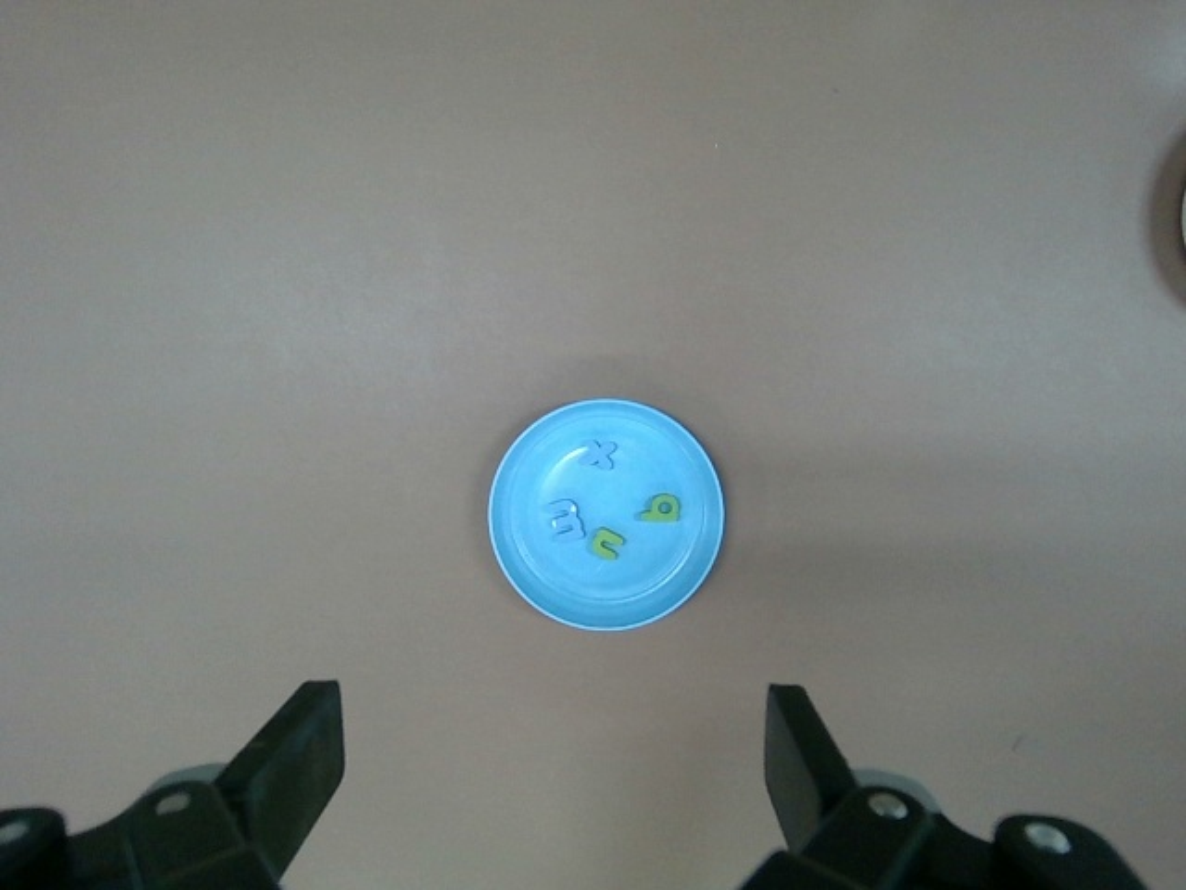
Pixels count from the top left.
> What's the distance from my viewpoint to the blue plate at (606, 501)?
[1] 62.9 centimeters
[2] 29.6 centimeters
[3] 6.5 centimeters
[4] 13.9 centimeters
1
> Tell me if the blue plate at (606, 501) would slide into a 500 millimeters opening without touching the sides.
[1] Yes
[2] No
1
